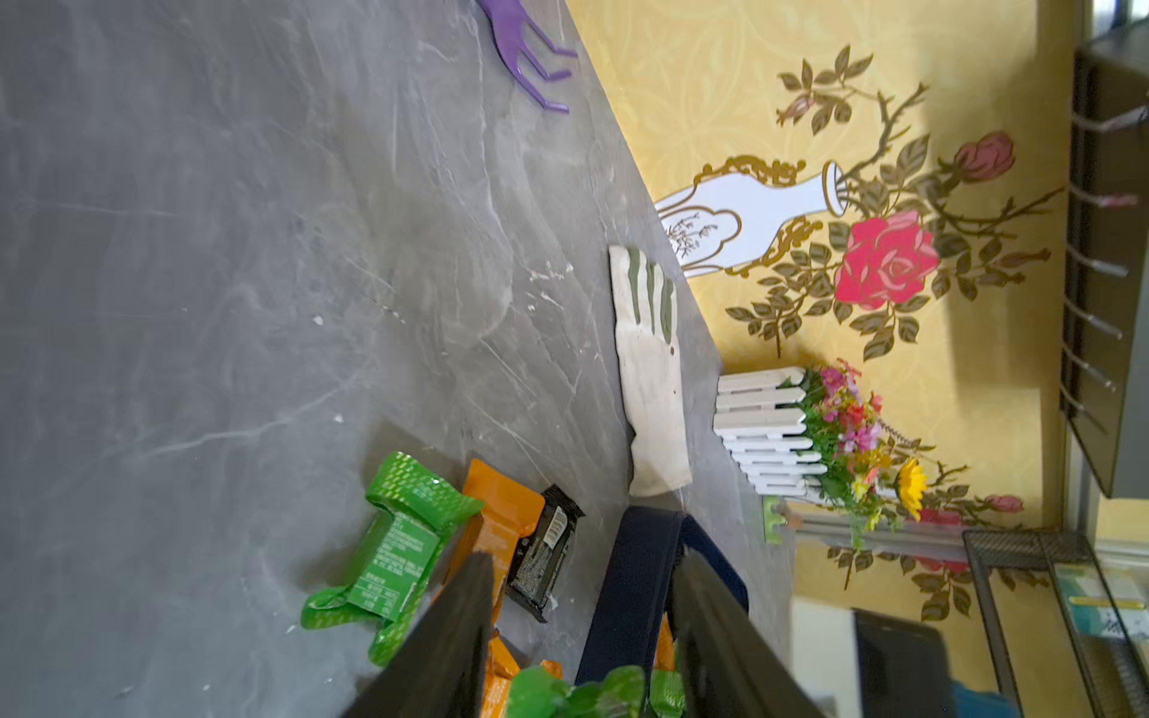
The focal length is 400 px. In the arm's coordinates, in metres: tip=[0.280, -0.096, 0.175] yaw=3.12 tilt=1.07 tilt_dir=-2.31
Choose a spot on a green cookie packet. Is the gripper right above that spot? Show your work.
Green cookie packet: at (421, 504)
Going straight down, the gripper lands at: (317, 516)
Error right in the image ≈ 0.044 m
Error up in the image ≈ 0.004 m
Image right, in the arm's axes = (cos(yaw), sin(yaw)) = (cos(3.12), sin(3.12)) = (-1.000, 0.022)
Image up, in the arm's axes = (-sin(yaw), cos(yaw)) = (-0.022, -1.000)
Move = error right × image right + error up × image up = 0.044 × (-1.000, 0.022) + 0.004 × (-0.022, -1.000) = (-0.044, -0.003) m
New position = tip + move = (0.280, -0.096) + (-0.044, -0.003) = (0.236, -0.099) m
Length of the move = √((-0.044)² + (-0.003)²) = 0.044 m
Lined up (within 0.02 m)? 0.044 ≥ 0.02, so no
